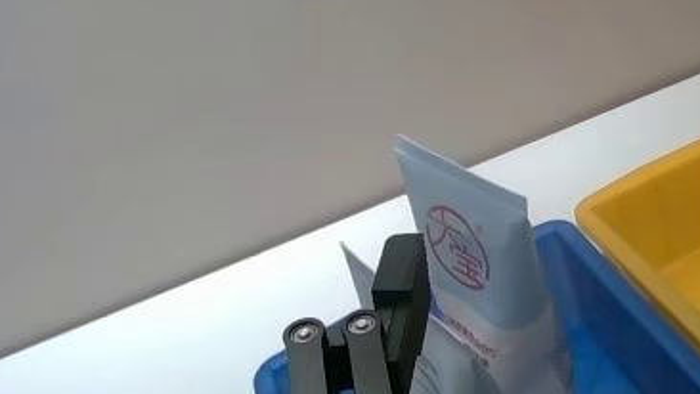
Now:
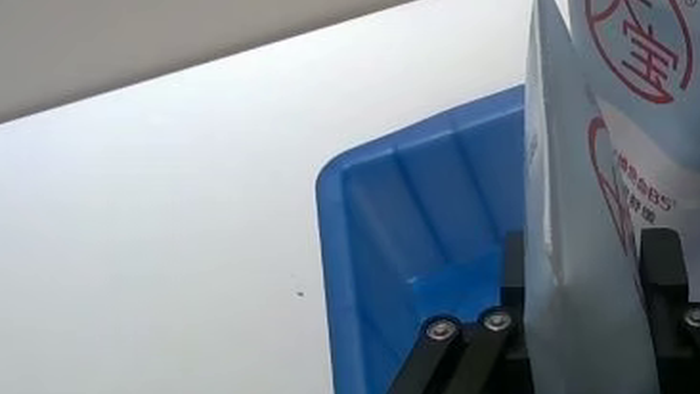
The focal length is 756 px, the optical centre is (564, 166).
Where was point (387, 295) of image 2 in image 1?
out of view
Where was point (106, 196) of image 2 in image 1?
out of view
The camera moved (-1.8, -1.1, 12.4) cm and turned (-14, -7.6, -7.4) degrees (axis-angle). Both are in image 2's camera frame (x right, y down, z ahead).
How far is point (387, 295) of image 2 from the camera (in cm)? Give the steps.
Same point in image 1: out of view, so can't triangulate
Depth by eye ≈ 26.2 cm
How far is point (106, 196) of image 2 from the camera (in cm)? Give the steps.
Same point in image 1: out of view, so can't triangulate
Depth by eye ≈ 36.1 cm
